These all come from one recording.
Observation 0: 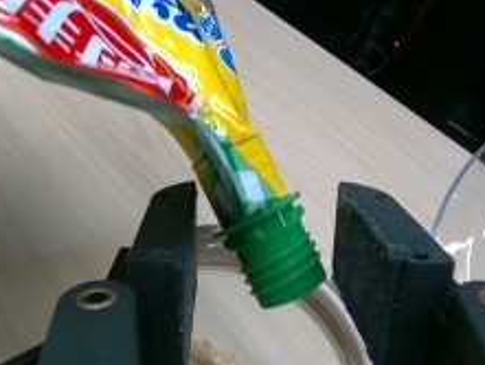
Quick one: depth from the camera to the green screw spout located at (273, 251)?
9.1 cm
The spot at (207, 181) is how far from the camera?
9.6 cm
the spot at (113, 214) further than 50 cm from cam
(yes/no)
No
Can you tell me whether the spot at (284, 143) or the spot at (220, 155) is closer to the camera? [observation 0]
The spot at (220, 155)
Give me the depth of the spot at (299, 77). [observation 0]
52.2 cm
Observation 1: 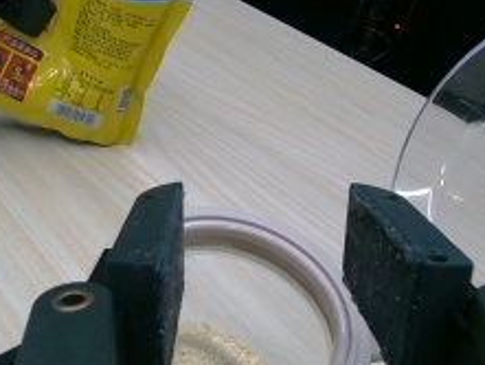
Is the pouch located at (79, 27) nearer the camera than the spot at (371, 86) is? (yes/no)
Yes
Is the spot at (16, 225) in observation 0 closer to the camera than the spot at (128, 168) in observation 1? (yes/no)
Yes
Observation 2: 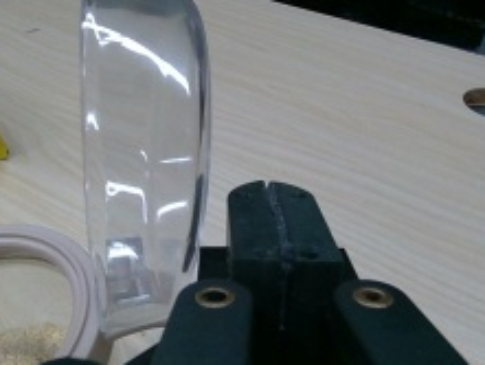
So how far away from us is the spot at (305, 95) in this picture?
41.1 cm
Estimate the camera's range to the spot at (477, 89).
42.5 cm
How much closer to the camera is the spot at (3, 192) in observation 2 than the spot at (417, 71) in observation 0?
165.7 cm
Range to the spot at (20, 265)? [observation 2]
17.3 cm
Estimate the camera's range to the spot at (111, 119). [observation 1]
32.0 cm
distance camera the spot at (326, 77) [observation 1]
53.4 cm
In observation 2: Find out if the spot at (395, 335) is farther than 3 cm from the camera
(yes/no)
Yes
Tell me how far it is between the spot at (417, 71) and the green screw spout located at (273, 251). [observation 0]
206.4 cm
